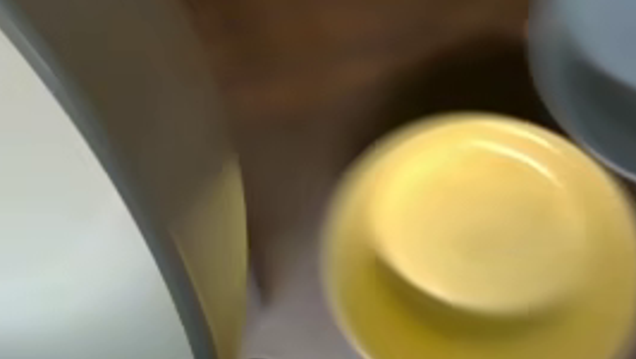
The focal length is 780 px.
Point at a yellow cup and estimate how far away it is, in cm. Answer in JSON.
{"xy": [486, 238], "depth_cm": 34.3}
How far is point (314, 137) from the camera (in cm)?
36.5
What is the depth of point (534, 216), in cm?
33.5
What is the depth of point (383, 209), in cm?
34.8
